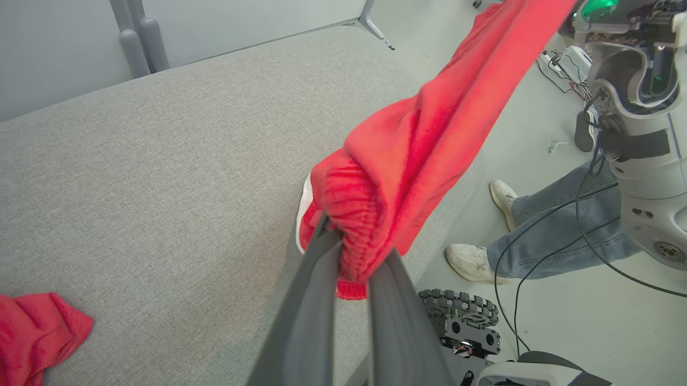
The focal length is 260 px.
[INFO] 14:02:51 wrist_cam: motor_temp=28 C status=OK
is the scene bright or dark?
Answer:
Bright, evenly lit
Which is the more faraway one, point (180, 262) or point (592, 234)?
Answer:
Point (592, 234)
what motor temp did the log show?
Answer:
The log shows a motor temperature of 28 C.
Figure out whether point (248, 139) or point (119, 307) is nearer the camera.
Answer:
Point (119, 307)
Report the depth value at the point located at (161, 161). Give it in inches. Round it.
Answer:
12 in
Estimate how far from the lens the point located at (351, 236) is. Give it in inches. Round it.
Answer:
3 in
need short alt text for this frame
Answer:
Gripper holding red fabric
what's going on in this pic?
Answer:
A gripper is holding a stretched piece of red cloth over a grey fabric-like surface, with a white robot arm and someone's legs off to the right.
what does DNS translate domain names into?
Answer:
IP addresses
